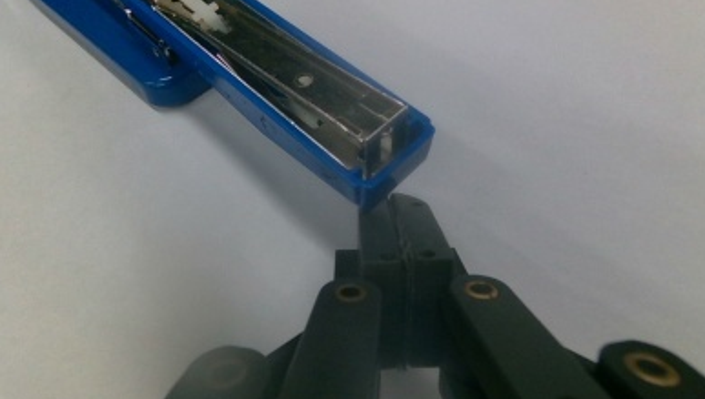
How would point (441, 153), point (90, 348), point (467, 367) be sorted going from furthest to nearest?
point (441, 153) > point (90, 348) > point (467, 367)

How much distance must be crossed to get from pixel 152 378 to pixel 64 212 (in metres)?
0.059

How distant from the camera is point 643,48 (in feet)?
0.469

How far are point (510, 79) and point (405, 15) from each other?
48 millimetres

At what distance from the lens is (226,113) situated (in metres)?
0.134

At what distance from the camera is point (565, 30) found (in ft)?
0.487

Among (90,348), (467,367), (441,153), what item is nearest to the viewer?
(467,367)

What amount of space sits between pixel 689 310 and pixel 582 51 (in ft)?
0.304

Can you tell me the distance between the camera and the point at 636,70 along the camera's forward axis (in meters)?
0.138

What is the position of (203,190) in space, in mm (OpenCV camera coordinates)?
(-46, -3, 121)

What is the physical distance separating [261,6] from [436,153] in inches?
2.65

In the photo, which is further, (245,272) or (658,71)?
(658,71)

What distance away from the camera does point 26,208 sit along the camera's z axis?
12.0 centimetres

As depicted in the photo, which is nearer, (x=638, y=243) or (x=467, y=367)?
(x=467, y=367)

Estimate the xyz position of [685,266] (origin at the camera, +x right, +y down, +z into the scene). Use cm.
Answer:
(9.1, 1.8, 10.6)

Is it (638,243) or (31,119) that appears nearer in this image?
(638,243)

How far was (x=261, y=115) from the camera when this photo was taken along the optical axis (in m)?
0.098

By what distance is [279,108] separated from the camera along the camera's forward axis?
0.095 meters

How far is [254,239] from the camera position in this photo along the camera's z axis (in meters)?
0.114

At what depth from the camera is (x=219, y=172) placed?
0.406 feet

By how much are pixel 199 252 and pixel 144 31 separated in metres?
0.076

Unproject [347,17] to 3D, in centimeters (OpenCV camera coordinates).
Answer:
(-0.2, -7.1, 15.5)
